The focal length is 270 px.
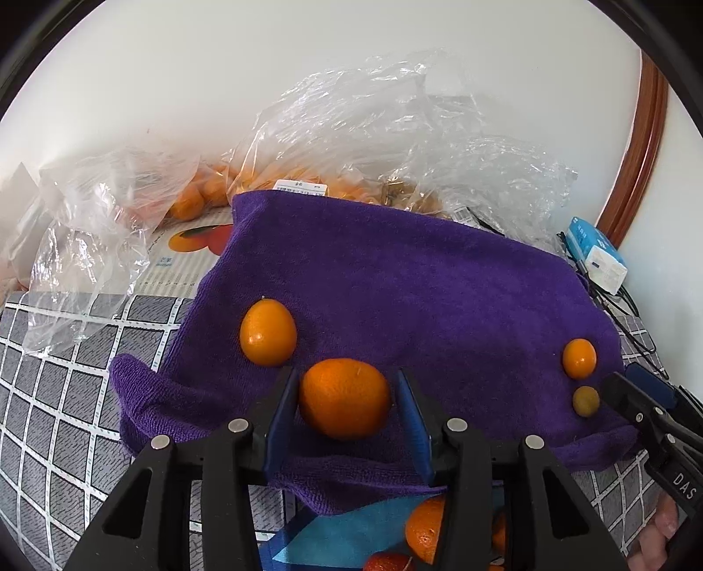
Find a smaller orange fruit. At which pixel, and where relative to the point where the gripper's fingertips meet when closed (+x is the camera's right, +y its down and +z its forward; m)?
(268,331), offset (-0.039, -0.021, 0.002)

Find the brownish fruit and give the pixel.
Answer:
(585,401)

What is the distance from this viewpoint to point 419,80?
0.176 metres

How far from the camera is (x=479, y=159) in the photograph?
26.5 cm

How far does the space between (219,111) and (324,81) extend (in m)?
0.151

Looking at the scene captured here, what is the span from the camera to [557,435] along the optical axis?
0.129m

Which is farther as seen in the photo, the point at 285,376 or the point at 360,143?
the point at 360,143

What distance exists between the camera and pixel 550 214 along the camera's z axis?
0.297 m

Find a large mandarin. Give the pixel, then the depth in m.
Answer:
(345, 397), 0.098 m

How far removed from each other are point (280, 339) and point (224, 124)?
0.311 meters

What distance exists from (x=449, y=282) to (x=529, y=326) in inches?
3.33

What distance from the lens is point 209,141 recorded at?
10.94 inches

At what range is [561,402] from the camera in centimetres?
14.8

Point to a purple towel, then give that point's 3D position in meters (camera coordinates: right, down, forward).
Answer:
(396, 281), at (0.038, -0.019, 0.210)

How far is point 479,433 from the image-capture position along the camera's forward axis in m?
0.069

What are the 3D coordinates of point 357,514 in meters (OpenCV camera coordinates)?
(0.005, 0.099, 0.100)

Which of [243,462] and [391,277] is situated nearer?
[243,462]

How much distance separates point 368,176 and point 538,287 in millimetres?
224

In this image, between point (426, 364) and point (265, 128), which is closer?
point (426, 364)

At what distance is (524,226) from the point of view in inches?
12.09

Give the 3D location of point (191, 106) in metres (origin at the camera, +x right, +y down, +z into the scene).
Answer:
(-0.205, -0.262, 0.238)
